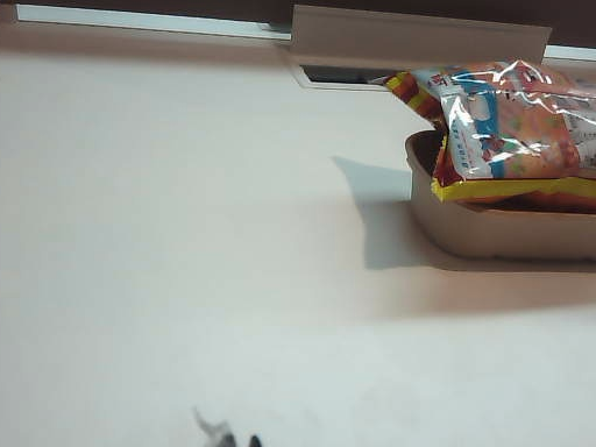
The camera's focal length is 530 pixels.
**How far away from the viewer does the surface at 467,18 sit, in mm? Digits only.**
730

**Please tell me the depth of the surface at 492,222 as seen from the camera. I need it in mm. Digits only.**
330

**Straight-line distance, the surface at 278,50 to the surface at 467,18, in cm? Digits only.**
26.7

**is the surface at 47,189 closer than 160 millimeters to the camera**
no

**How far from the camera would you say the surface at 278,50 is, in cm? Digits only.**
66.6

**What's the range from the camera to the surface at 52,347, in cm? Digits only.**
24.9

